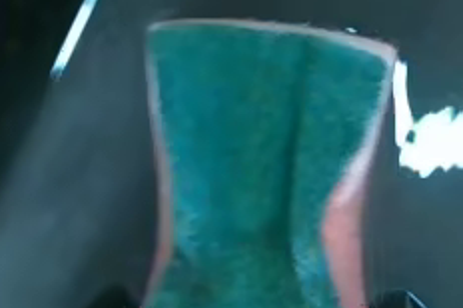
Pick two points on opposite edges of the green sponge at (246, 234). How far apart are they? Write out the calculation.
Physical size ≈ 4.3 cm
Opposite edges: (160, 231), (357, 240)
Size in the image = √((357 − 160)² + (240 − 231)²) = 197 px
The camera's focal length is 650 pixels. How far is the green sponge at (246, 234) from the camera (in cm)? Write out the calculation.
Depth = focal length × physical size / size in the image = 650 × 4.3 / 197 = 14.2 cm
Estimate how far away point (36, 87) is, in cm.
16.4
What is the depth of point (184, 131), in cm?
13.7
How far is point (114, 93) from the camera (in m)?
0.165
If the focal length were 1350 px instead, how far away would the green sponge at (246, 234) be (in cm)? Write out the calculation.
Depth = focal length × physical size / size in the image = 1350 × 4.3 / 197 = 29.5 cm
